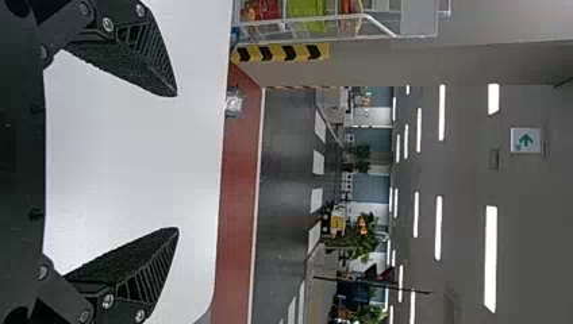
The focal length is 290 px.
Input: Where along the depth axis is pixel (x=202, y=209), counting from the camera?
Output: ~0.52 m
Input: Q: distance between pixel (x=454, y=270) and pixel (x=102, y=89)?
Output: ~5.79 m
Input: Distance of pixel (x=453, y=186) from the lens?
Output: ~5.24 m
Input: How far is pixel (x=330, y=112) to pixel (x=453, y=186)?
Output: ~4.09 m
